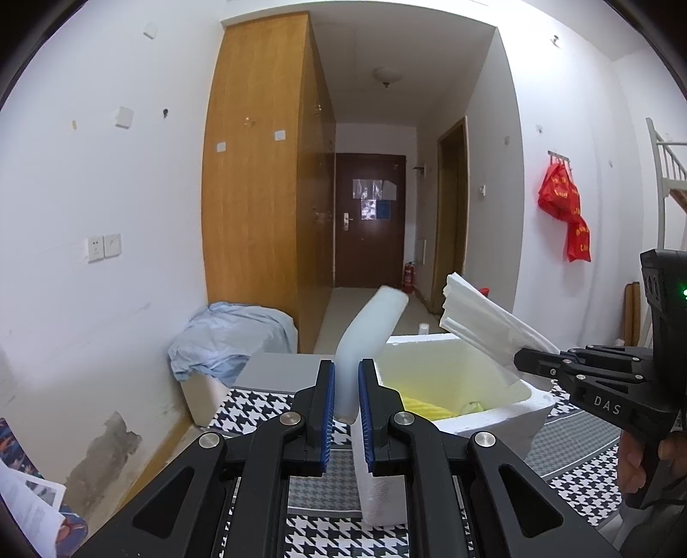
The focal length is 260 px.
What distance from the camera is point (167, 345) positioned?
42.31 inches

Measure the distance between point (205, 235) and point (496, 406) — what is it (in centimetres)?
159.5

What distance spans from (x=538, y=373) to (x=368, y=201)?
3833mm

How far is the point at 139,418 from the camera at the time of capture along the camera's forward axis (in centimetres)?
79.9

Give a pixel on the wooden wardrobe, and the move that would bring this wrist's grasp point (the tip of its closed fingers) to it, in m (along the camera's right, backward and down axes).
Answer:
(258, 172), offset (-0.478, -1.144, -0.725)

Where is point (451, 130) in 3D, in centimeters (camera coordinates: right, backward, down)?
(100.8, -200.3, -160.5)

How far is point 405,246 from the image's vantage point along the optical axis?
386.0 centimetres

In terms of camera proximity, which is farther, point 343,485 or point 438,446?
point 343,485

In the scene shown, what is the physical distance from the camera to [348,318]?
2868 mm

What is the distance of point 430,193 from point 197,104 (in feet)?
8.81

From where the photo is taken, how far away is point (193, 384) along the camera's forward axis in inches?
41.76

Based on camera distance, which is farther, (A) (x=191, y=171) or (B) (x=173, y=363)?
(A) (x=191, y=171)

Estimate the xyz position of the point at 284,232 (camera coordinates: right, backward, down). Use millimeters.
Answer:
(-328, -1373, -357)

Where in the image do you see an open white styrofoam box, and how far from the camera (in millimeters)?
(507,412), 175 millimeters

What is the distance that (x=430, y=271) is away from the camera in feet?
9.93

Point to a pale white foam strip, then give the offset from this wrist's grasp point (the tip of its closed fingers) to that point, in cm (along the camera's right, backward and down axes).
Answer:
[369, 326], offset (1.3, -0.7, -2.0)

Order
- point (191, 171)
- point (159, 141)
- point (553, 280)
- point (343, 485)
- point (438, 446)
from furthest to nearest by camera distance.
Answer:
point (553, 280) → point (191, 171) → point (159, 141) → point (343, 485) → point (438, 446)

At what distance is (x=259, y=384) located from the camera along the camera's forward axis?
48.0cm

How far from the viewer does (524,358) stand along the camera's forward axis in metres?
0.17

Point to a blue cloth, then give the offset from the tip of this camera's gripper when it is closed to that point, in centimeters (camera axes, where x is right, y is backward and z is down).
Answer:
(228, 339), offset (-55.6, -102.7, 16.1)

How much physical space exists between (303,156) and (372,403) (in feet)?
5.27
